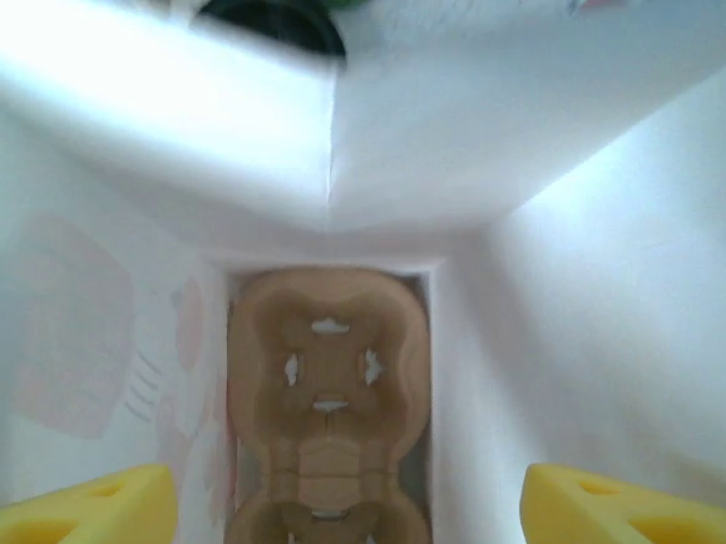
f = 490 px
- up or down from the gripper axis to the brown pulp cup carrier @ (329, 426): down
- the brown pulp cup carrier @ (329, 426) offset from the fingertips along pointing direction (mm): 143
